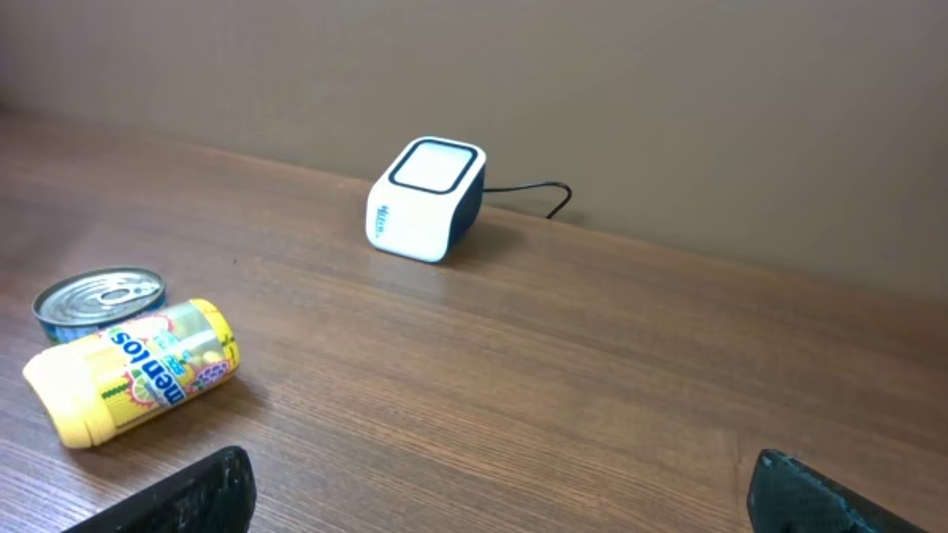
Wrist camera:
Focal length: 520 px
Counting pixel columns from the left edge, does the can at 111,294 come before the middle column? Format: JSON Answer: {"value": "yes"}
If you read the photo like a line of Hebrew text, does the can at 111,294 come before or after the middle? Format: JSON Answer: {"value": "after"}
